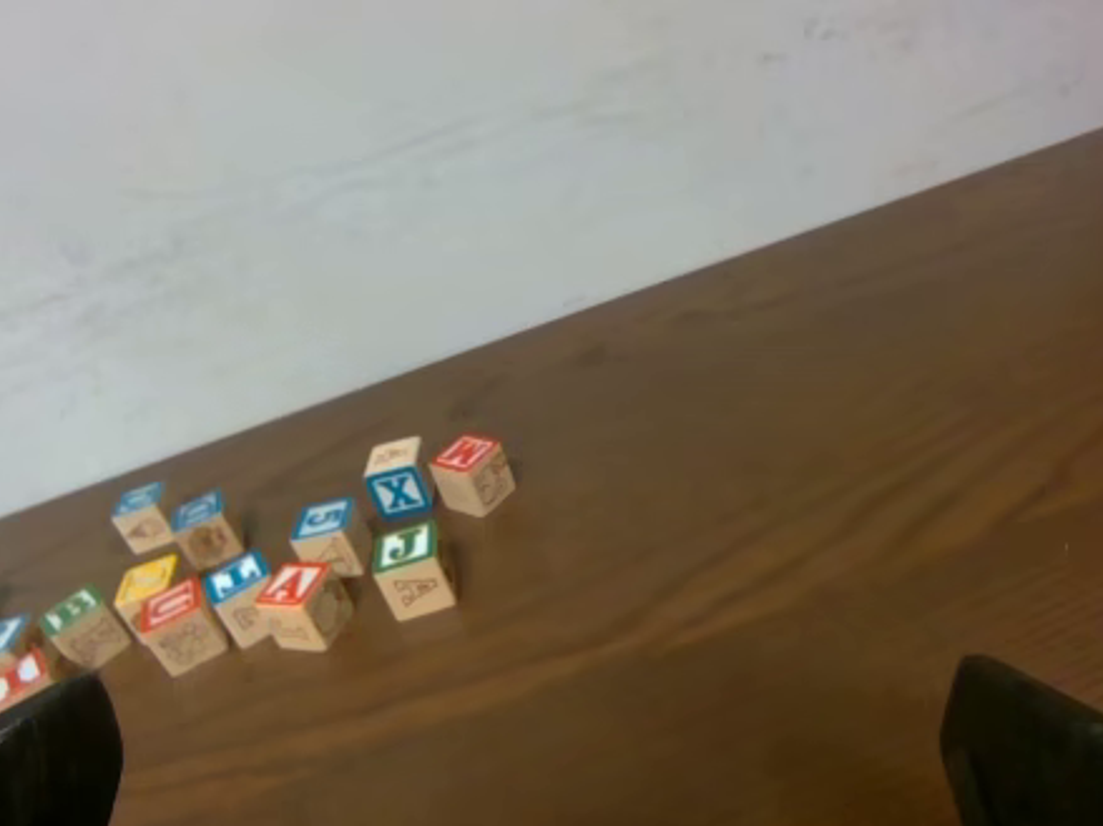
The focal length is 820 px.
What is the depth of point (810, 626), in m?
0.31
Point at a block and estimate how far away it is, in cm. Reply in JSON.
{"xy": [307, 606], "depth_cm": 37.0}
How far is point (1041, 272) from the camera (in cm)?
47.4
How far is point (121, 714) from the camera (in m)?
0.39
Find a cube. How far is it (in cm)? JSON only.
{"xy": [234, 581], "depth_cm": 39.8}
